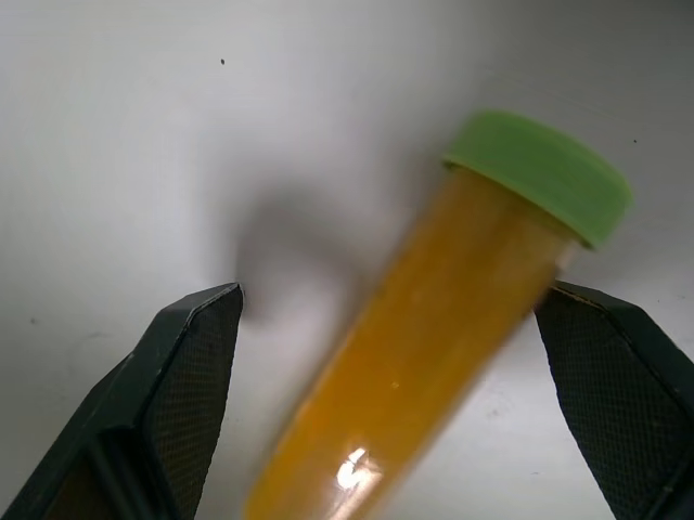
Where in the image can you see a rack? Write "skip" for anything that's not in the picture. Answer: skip
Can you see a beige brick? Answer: no
Locate the green cap and estimate the distance from the camera (centimetres). Write "skip" for anything that's not in the picture. Answer: column 538, row 173, 7.3 centimeters
What depth would a depth sensor at the camera report for pixel column 273, row 86? Answer: Roughly 9.7 centimeters.
Estimate how far from the lens pixel column 306, row 111 is. Answer: 9.7 centimeters from the camera.
